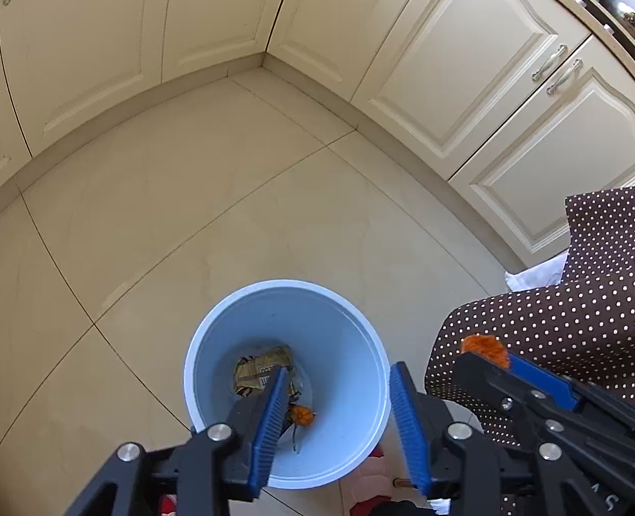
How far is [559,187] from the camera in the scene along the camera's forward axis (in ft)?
2.121

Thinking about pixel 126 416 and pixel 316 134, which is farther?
pixel 316 134

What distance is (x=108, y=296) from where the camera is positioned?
0.509m

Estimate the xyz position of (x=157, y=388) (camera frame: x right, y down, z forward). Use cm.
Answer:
(-28.9, 22.2, 46.6)

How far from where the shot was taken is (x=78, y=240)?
0.535 m

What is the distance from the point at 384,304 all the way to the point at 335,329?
324mm

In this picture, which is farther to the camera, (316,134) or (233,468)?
(316,134)

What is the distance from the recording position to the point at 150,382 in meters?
0.467

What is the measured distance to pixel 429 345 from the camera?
68.7cm

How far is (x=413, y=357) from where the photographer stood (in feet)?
2.157

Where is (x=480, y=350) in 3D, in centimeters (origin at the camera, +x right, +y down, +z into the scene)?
(8.1, 4.5, 13.5)

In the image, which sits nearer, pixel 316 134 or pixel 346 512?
pixel 346 512

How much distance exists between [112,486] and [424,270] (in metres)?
0.816

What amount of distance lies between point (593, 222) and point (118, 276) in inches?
32.44

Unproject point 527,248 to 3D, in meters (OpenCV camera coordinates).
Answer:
(0.654, -0.047, 0.820)

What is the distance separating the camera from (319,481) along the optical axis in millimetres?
263

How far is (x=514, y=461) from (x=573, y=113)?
0.843 meters

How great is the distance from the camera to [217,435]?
6.9 centimetres

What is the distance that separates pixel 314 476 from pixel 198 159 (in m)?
0.732

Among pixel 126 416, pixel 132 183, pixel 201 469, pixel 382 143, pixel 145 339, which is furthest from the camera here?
pixel 382 143

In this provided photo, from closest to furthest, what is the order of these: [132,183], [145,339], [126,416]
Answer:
[126,416]
[145,339]
[132,183]

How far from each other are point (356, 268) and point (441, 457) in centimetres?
66.2

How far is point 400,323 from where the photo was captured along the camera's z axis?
2.261 feet
